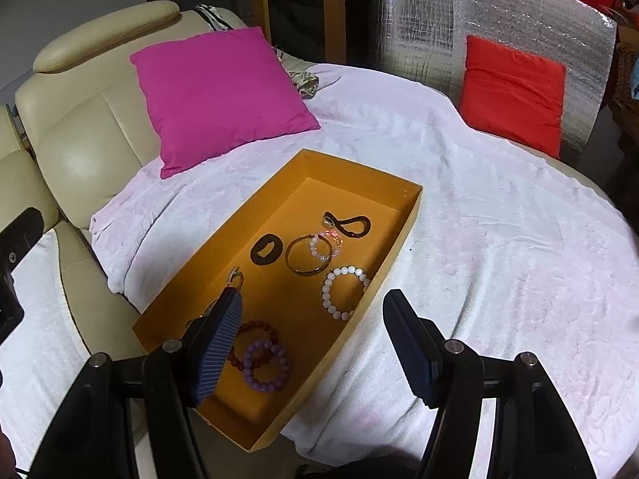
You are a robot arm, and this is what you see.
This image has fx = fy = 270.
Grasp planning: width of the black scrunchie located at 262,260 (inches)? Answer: Roughly 1.9 inches
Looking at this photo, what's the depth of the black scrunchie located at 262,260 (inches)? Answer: Roughly 14.2 inches
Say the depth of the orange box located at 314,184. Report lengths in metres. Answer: Roughly 0.456 metres
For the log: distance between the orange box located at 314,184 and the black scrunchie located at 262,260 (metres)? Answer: Roughly 0.164 metres
